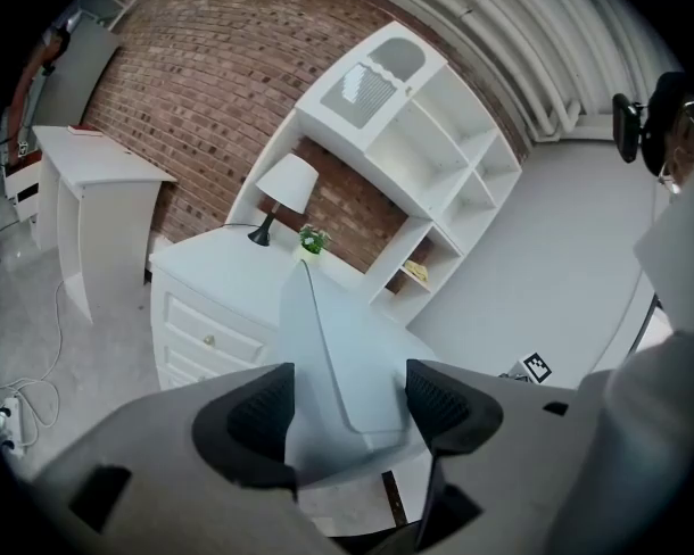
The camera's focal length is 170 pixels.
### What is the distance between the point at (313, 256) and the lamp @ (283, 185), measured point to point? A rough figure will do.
31cm

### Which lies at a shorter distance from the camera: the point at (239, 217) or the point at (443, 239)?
The point at (239, 217)

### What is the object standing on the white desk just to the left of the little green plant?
It is a table lamp with a white shade and a dark base.

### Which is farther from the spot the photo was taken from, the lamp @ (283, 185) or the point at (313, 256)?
The point at (313, 256)

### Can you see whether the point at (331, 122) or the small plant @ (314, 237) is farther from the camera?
The small plant @ (314, 237)

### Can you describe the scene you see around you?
I see a room with a brick-patterned wall, a plain pale wall and a grey floor, viewed at a tilt through a wide-angle lens. White furniture stands against the brick wall, including a desk with drawers and a shelving unit above it, and there is a separate white table on the left. Parts of people are visible near the edges of the view, and a white power strip with a cable lies on the floor.

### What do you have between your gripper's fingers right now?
I have a smooth, pale bluish-white object with a flat, panel-like face between my fingers.

